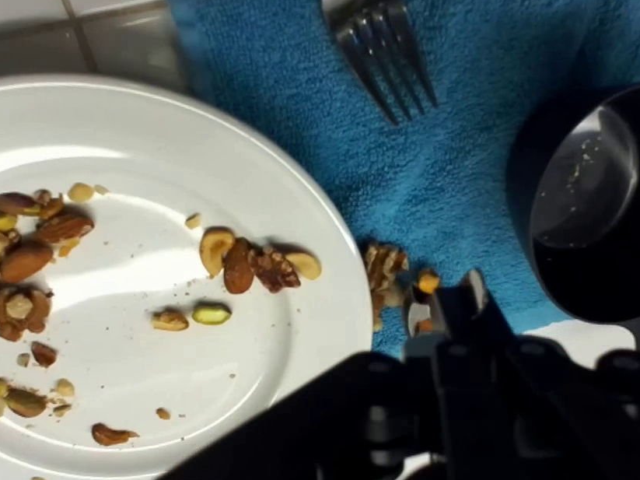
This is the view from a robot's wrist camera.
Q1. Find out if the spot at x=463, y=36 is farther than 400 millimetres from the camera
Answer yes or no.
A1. No.

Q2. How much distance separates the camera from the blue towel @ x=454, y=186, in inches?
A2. 9.5 inches.

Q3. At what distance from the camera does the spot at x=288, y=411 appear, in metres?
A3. It's roughly 0.105 metres from the lens.

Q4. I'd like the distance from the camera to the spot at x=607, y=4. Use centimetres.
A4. The camera is 22.3 centimetres from the spot at x=607, y=4.

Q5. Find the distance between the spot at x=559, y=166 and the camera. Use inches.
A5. Maybe 9.7 inches.

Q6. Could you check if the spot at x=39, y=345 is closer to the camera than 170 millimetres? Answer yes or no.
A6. No.

